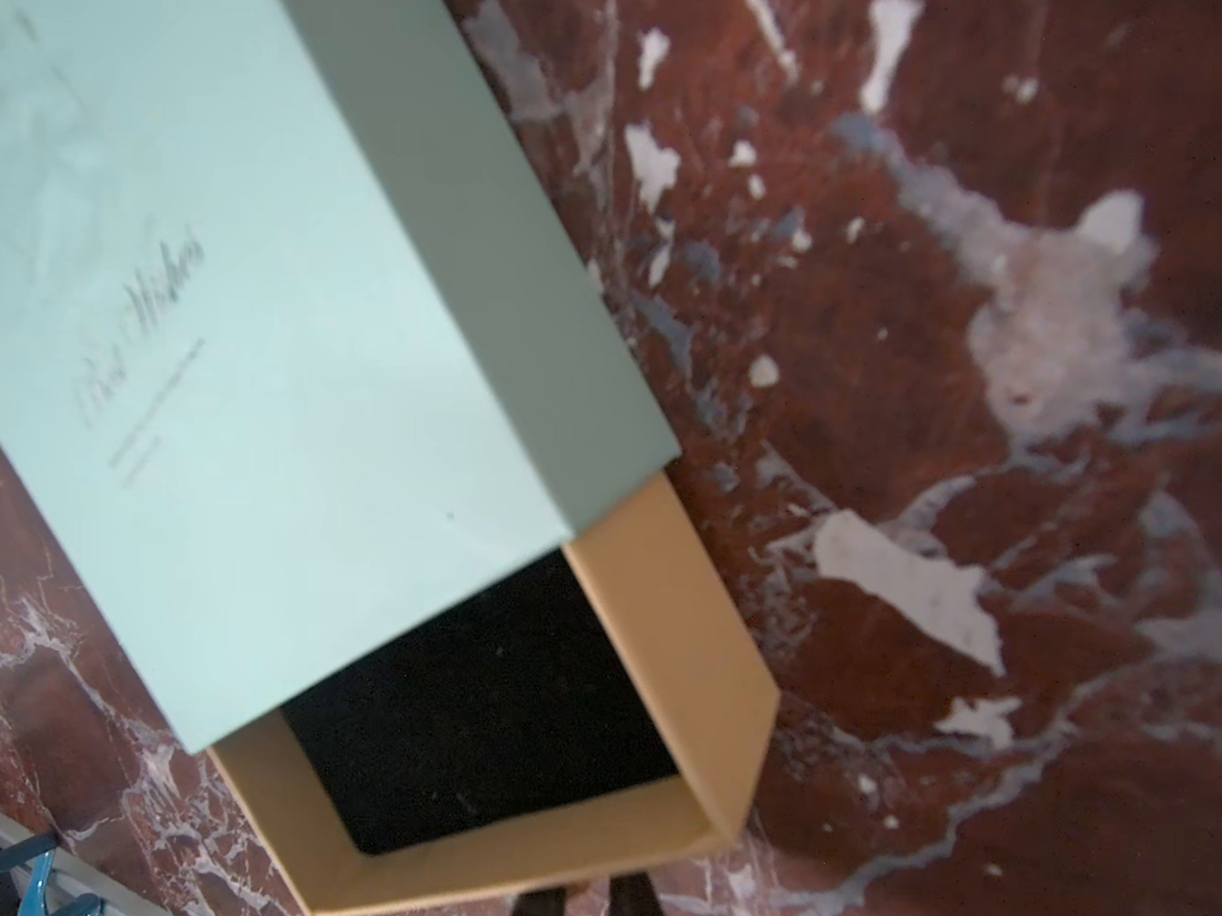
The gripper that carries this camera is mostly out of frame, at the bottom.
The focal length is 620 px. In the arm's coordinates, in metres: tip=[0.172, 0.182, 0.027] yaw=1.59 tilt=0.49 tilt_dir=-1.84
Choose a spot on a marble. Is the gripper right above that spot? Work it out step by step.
Marble: pixel (1030, 258)
Spot straight below the gripper: (638, 791)
Gap right in the image ~ 0.044 m
Gap up in the image ~ 0.083 m
Image right, in the arm's axes = (cos(yaw), sin(yaw)) = (cos(1.59), sin(1.59)) = (-0.019, 1.000)
Image up, in the arm's axes = (-sin(yaw), cos(yaw)) = (-1.000, -0.019)
Move = gap right * image right + gap up * image up = 0.044 * (-0.019, 1.000) + 0.083 * (-1.000, -0.019) = (-0.084, 0.042) m
Target = tip + move = (0.172, 0.182) + (-0.084, 0.042) = (0.088, 0.224) m
Distance to move = sqrt((-0.084)**2 + 0.042**2) = 0.094 m
Lined up (within 0.02 m)? 0.094 >= 0.02, so no
